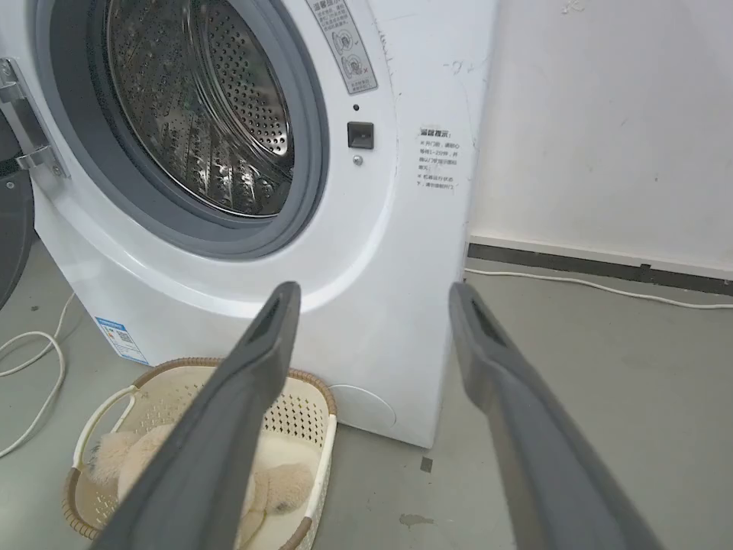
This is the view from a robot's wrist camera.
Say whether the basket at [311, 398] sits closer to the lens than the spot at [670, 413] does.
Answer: Yes
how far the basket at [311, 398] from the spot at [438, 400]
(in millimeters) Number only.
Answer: 177
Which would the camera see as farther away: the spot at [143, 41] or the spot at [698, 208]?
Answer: spot at [698, 208]
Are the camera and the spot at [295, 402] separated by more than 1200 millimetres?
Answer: No
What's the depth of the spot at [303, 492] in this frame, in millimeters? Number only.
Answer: 526
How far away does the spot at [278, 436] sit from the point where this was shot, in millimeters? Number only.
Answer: 595
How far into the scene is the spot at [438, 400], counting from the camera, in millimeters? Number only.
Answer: 478
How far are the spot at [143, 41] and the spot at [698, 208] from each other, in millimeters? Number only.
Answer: 976
